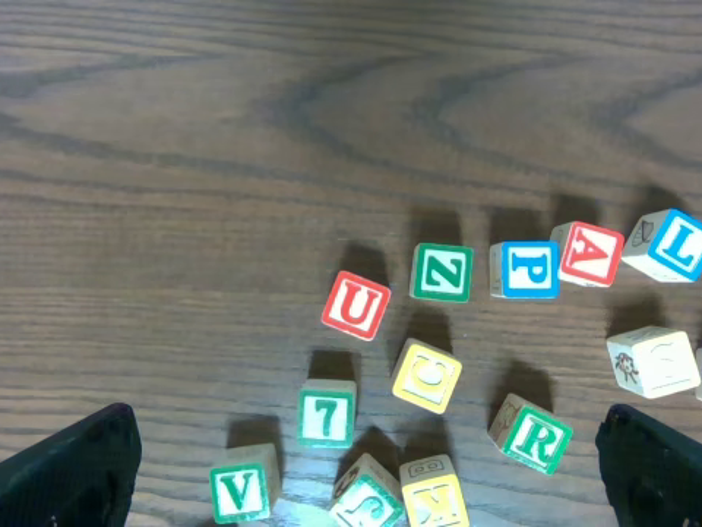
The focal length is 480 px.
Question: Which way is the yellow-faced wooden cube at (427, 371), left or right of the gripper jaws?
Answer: right

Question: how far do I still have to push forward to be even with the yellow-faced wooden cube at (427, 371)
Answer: 132 mm

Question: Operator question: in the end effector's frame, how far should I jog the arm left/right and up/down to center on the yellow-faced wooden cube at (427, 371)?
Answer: right: 34 mm, then down: 91 mm

